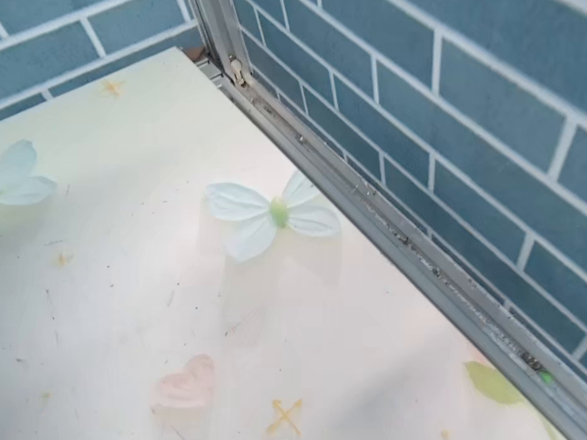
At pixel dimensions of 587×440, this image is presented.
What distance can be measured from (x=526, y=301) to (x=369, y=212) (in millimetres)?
152

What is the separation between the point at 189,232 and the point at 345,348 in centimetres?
16.0

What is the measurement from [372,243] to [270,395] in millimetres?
134

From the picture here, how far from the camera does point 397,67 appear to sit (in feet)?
1.00

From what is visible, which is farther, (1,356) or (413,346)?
(1,356)

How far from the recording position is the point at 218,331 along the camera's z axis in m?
0.30

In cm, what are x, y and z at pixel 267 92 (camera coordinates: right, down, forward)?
(-2.1, -12.4, 50.7)

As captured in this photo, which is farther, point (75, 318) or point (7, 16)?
point (7, 16)

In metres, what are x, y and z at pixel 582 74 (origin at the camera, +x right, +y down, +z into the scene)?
(0.129, -0.062, 0.179)

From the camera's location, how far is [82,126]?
1.573ft

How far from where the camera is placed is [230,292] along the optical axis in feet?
1.06

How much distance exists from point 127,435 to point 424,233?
10.43 inches

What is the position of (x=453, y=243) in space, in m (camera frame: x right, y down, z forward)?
(0.133, 0.018, 0.338)

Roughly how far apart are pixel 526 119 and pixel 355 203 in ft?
0.60

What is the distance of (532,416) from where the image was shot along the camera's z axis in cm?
22.2

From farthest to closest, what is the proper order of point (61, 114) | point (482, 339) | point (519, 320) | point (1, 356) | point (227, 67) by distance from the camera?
point (227, 67) > point (61, 114) > point (1, 356) > point (519, 320) > point (482, 339)

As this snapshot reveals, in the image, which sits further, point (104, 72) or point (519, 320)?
point (104, 72)

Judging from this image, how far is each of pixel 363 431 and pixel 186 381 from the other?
11.8 centimetres

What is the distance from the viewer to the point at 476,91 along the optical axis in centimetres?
24.5

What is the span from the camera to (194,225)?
370 millimetres

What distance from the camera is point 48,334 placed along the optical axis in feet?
1.07

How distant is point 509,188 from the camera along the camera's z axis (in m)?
0.25

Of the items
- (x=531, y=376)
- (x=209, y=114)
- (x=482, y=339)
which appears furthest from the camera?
(x=209, y=114)
